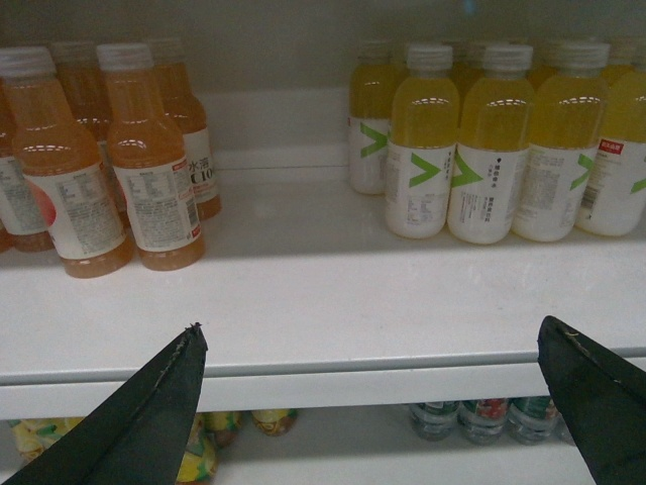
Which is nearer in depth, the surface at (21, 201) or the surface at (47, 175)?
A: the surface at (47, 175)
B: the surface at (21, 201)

A

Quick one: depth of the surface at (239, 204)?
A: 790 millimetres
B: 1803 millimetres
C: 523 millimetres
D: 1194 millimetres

C

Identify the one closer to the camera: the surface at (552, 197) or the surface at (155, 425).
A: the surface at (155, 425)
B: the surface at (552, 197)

A

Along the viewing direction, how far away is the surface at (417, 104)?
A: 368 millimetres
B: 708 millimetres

A

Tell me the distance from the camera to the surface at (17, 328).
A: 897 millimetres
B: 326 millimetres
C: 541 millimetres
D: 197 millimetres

B

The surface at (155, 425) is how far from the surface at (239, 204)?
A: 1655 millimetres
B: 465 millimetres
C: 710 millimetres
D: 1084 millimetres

B

